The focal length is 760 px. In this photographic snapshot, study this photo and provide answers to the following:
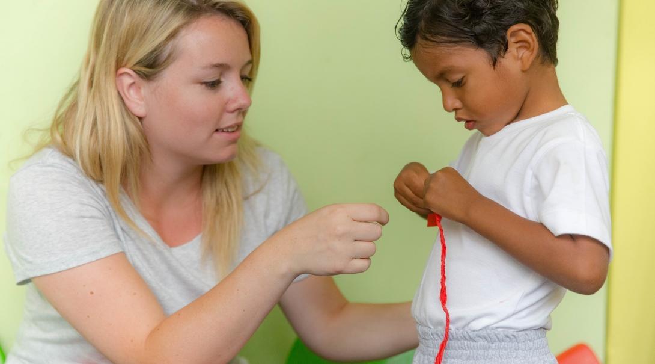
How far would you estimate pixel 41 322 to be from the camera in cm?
135

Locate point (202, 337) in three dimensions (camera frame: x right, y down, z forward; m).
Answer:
(-0.18, 0.22, 1.09)

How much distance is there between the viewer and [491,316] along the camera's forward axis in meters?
1.00

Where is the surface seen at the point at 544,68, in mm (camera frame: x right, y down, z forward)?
(300, -156, 1045)

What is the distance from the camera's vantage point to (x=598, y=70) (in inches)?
69.6

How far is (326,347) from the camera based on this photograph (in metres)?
1.48

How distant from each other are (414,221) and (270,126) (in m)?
0.42

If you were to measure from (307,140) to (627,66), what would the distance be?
76 cm

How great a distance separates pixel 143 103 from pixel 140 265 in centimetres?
28

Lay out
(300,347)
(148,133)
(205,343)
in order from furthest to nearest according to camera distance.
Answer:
(300,347) > (148,133) > (205,343)

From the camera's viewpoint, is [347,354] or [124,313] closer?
[124,313]

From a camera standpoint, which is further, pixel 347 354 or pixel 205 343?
pixel 347 354

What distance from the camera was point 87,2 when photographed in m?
1.68

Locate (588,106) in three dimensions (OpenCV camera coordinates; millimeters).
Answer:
(617, -179, 1787)

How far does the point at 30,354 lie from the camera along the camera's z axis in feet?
4.42

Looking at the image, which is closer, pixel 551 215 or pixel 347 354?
pixel 551 215

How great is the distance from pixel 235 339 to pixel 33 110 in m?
0.86

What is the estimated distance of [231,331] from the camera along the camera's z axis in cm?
109

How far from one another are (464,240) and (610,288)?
0.91 m

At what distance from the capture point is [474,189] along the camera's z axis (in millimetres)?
992

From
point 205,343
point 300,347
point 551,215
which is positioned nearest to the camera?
point 551,215

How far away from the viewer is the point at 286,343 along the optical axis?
1.83 metres

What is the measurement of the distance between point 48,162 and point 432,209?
26.0 inches
